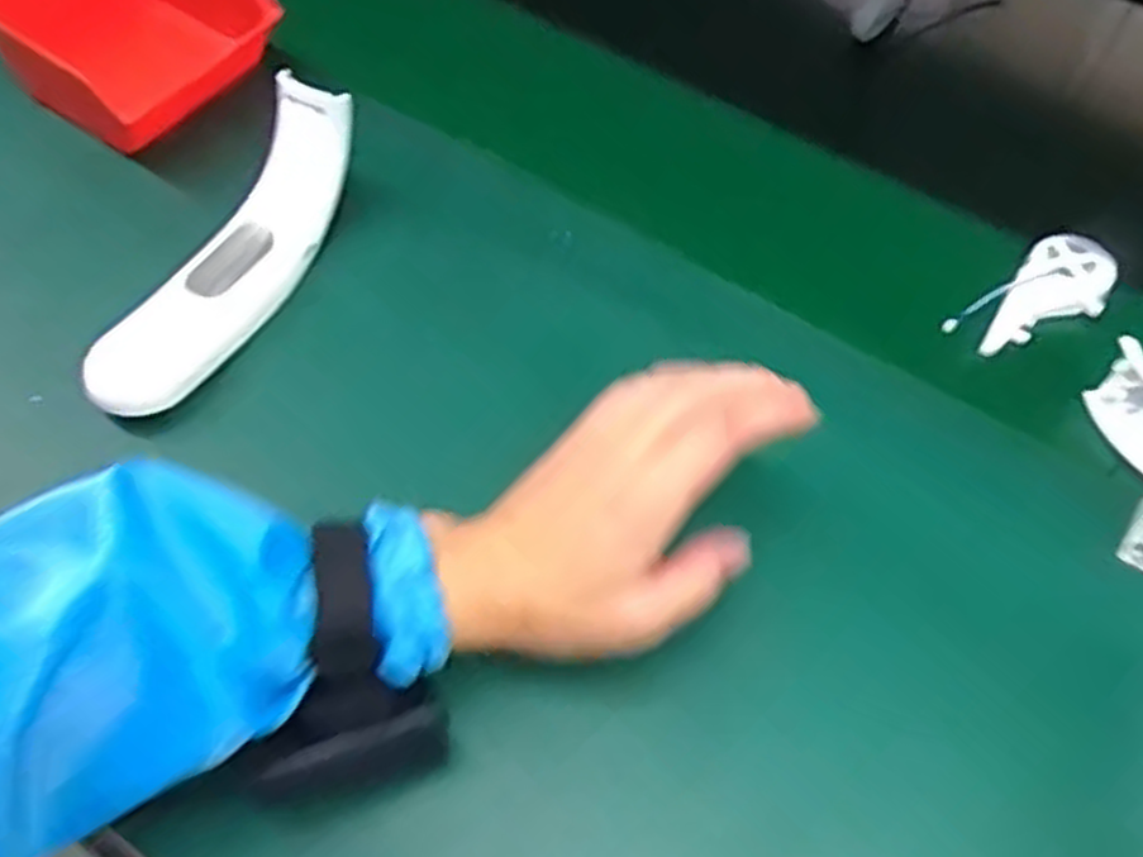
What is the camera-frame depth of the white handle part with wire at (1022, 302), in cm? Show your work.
Opposite edges: (977, 354), (1103, 247)
Physical size across the line of sight ≈ 9.0 cm
Size in the image = √((1103 - 977)² + (354 - 247)²) = 165 px
Focal length ≈ 960 px
Distance = focal length × physical size / size in the image = 960 × 9.0 / 165 = 52.4 cm
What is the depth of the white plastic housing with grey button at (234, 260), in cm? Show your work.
Opposite edges: (346, 93), (123, 419)
Physical size across the line of sight ≈ 20.0 cm
Size in the image = √((346 - 123)² + (419 - 93)²) = 395 px
Distance = focal length × physical size / size in the image = 960 × 20.0 / 395 = 48.6 cm
